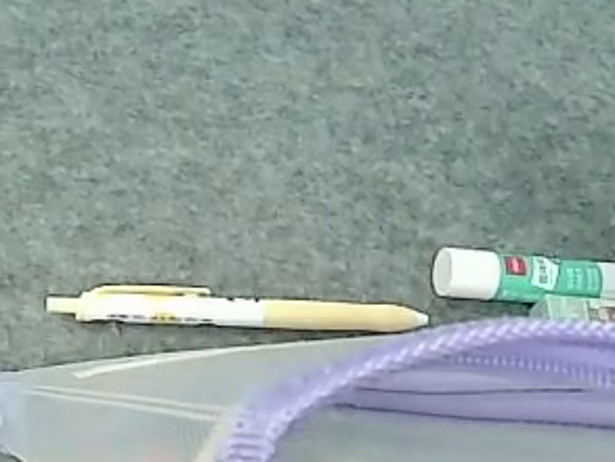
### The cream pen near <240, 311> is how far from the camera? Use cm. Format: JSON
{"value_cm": 34.8}

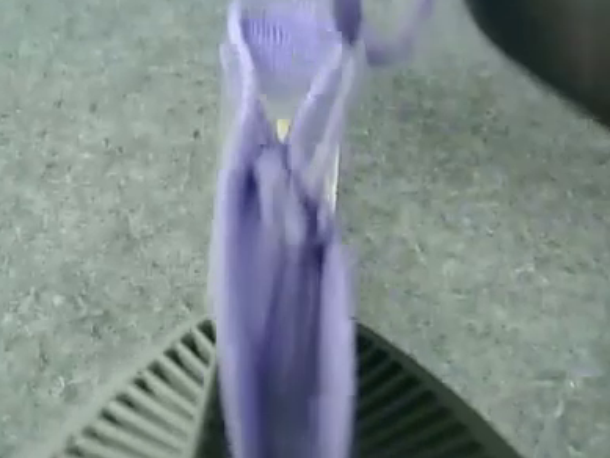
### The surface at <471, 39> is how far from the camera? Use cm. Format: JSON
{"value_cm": 42.2}

